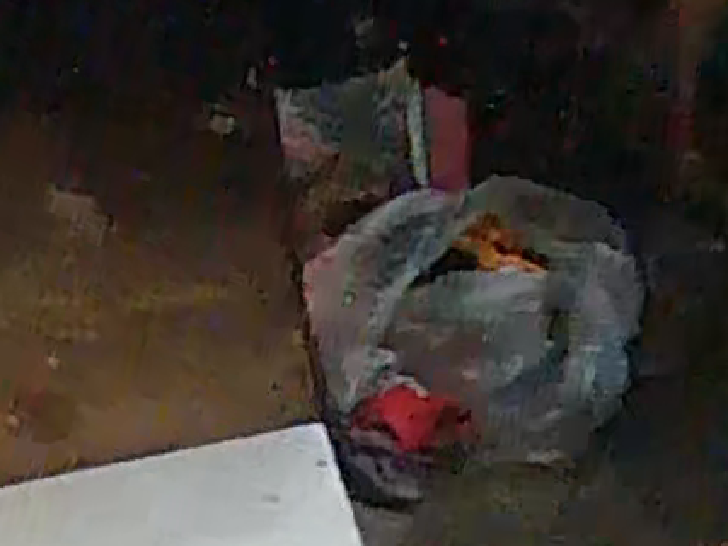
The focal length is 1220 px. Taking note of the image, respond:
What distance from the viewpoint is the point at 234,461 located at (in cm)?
108.7

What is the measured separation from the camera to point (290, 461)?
1.083m

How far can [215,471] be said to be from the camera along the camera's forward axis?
3.534 ft

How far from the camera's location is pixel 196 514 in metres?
1.019

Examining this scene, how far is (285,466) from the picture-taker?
1081 mm

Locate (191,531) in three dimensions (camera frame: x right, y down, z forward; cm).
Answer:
(-13.9, 21.0, 100.2)

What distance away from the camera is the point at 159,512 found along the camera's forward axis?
1.013 m

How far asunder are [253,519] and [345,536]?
78mm

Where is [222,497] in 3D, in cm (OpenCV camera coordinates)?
(-11.9, 19.0, 104.3)

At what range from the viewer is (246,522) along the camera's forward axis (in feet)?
3.348

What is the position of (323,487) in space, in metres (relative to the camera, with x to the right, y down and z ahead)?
(-0.035, 0.186, 1.061)

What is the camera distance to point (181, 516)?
101.6 centimetres

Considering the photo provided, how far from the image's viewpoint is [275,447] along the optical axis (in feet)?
3.601
